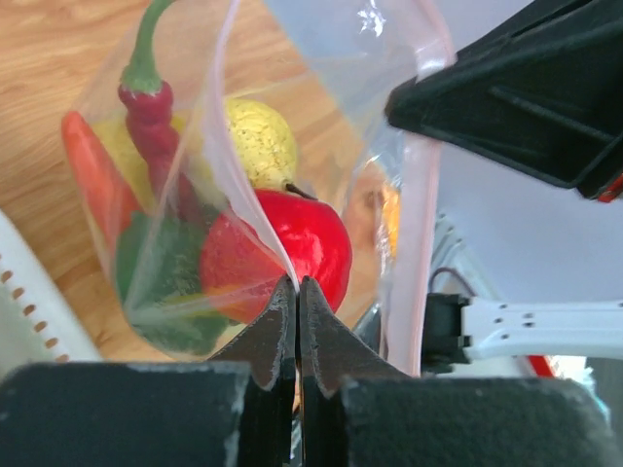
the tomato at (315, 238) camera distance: 7 inches
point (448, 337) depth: 19 inches
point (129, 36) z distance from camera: 19 inches
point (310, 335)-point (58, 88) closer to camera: point (310, 335)
